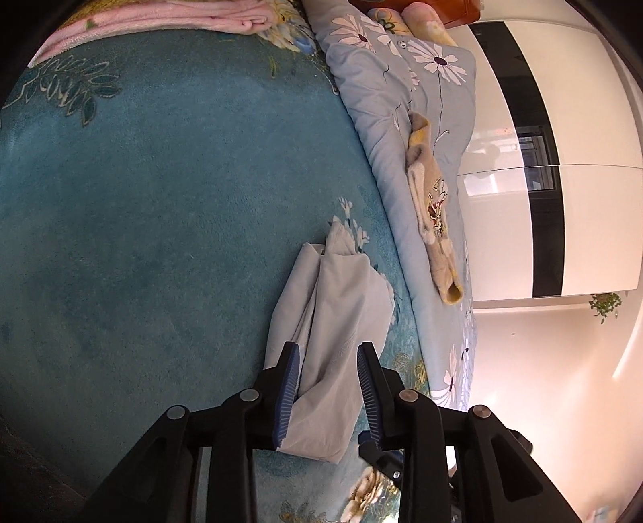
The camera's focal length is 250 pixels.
Query: is the teal floral blanket at (141, 209) further away than 5.8 cm from cam
Result: yes
Query: What's the camera depth reading for the pale blue quilt in cm?
Result: 40.3 cm
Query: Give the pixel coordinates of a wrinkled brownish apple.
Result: wrinkled brownish apple not found
